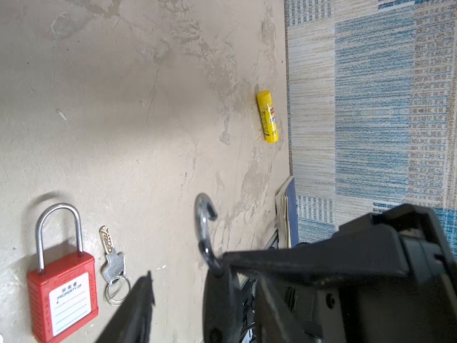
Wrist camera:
From the camera's view, which side of the gripper is the steel shackle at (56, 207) on, right or left? -> left
Reading the picture as a north-up map, is the padlock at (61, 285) further south than the steel shackle? -> yes
